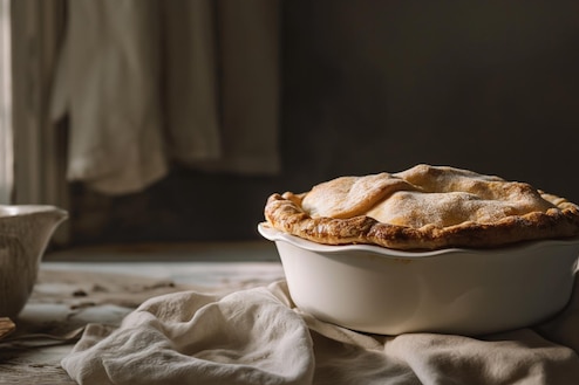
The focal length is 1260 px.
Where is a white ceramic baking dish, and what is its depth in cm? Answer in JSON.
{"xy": [429, 284], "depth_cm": 95.2}
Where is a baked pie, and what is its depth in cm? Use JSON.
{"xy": [427, 211], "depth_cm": 97.7}
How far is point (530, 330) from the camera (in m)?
0.982
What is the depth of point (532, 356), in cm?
93.2
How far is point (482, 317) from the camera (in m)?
0.968
